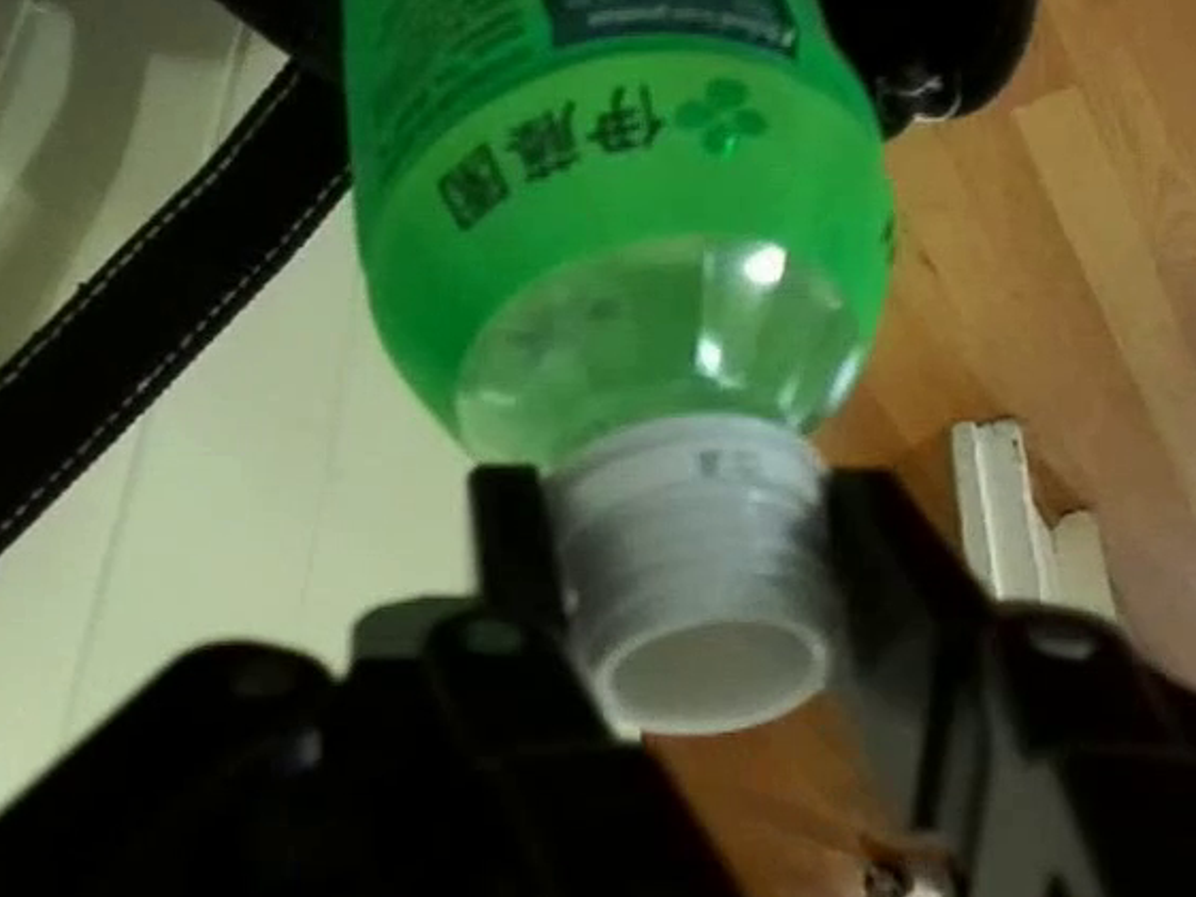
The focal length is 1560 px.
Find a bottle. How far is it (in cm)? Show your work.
Location: (595, 18)
Opposite edges: (355, 192), (885, 169)
Apparent size = √((885 - 355)² + (192 - 169)²) = 530 px
Actual size ≈ 6.1 cm
Distance = focal length · actual size / apparent size = 1560 · 6.1 / 530 = 18.0 cm
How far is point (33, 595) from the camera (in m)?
0.43
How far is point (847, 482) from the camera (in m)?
0.16
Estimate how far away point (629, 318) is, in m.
0.16
